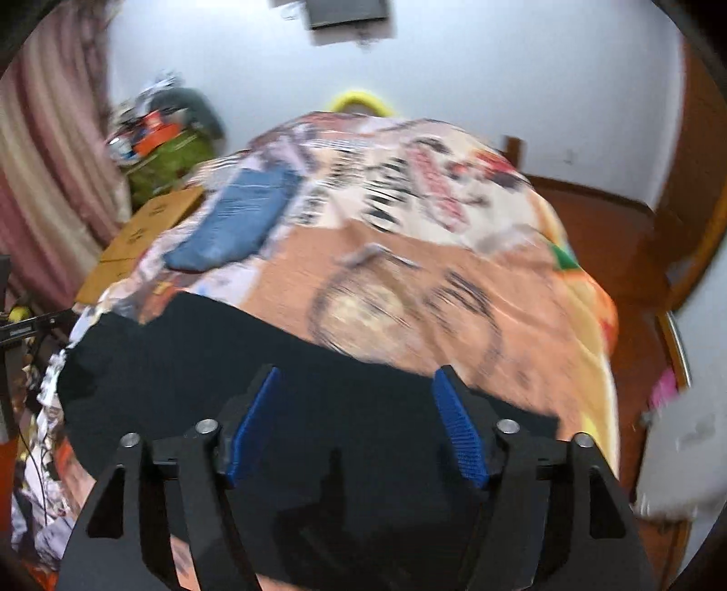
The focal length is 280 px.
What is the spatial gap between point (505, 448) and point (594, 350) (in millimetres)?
307

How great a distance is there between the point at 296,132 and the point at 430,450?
793 millimetres

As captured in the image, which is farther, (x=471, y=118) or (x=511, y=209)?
(x=471, y=118)

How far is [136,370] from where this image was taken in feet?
0.784

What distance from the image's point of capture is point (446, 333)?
274mm

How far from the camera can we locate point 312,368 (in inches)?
9.39

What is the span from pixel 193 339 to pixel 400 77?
1513 mm

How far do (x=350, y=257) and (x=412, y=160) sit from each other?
31.6 centimetres

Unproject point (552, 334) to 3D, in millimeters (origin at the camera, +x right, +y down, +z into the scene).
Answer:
(227, 36, 263)

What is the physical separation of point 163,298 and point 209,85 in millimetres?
1610

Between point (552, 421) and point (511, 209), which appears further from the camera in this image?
point (511, 209)

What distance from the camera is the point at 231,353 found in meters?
0.250

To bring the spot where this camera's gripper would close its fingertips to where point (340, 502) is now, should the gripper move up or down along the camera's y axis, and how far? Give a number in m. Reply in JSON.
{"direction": "down", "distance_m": 0.106}

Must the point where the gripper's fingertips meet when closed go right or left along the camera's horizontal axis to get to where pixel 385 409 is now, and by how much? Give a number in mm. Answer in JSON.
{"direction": "right", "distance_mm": 23}

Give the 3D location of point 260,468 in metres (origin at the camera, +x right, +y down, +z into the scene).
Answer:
(-0.072, 0.126, 0.177)

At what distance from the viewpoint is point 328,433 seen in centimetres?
20.1

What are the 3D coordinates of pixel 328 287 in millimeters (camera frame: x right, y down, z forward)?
(-32, -19, 339)

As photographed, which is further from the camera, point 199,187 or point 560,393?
point 199,187

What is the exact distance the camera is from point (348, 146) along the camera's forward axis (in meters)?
0.613

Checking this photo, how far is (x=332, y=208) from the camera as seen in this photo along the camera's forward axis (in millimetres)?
428

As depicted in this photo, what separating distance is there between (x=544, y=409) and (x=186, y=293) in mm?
446

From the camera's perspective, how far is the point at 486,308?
0.303 m

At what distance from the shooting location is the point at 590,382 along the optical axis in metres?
0.225

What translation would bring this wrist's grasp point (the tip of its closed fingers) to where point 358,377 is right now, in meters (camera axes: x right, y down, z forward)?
(0.002, 0.026, 0.102)

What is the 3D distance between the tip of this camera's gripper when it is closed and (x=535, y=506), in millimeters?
98

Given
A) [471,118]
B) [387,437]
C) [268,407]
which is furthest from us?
[471,118]

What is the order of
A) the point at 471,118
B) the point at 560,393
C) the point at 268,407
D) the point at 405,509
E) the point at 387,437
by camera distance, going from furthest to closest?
the point at 471,118 → the point at 560,393 → the point at 387,437 → the point at 405,509 → the point at 268,407
